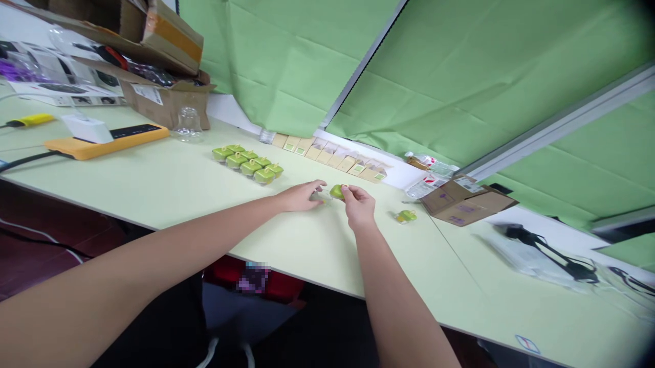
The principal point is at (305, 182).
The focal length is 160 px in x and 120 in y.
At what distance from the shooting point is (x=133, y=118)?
47.7 centimetres

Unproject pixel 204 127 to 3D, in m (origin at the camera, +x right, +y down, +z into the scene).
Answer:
(-0.353, -0.252, 0.561)

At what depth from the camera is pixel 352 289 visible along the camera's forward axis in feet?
0.91

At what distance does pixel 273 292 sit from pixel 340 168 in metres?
0.59

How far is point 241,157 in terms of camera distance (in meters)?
0.43

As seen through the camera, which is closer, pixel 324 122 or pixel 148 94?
pixel 148 94

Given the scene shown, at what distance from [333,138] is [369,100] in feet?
0.75

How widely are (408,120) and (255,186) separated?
0.69 metres

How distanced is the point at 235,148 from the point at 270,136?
0.23 metres

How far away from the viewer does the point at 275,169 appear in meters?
0.45

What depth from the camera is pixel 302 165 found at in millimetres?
615

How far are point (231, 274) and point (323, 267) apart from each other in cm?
30.0

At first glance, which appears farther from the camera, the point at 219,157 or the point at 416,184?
the point at 416,184

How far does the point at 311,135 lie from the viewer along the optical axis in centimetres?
62.2

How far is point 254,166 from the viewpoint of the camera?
0.42 m

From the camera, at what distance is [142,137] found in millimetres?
400

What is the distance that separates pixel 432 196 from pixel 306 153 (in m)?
0.60

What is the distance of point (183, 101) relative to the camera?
451 millimetres

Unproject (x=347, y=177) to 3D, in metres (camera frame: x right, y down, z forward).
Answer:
(0.171, -0.026, 0.663)

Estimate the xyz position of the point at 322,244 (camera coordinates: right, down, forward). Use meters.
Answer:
(0.032, 0.165, 0.325)
